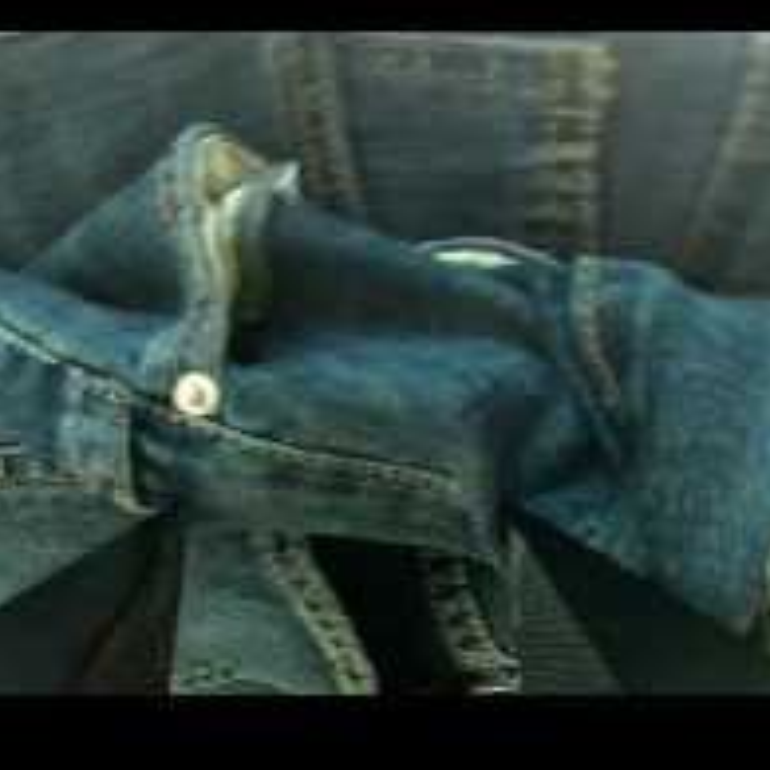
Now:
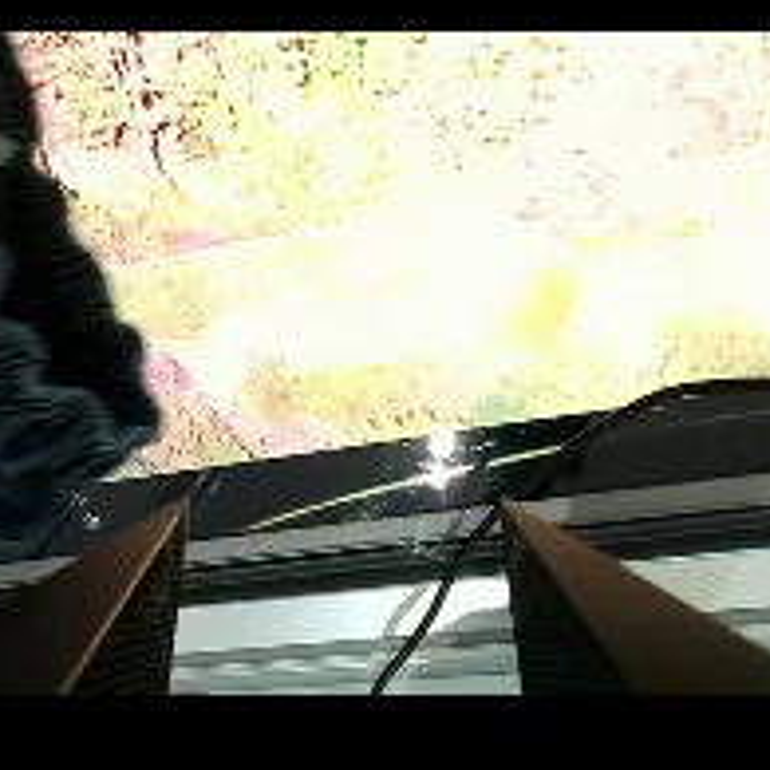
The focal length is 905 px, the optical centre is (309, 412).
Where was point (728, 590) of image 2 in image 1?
out of view
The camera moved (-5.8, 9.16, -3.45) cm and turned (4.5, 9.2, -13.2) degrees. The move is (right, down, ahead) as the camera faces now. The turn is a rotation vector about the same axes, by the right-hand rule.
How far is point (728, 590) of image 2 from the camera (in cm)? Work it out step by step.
Match in image 1: out of view, so can't triangulate
Depth by eye ≈ 32.9 cm
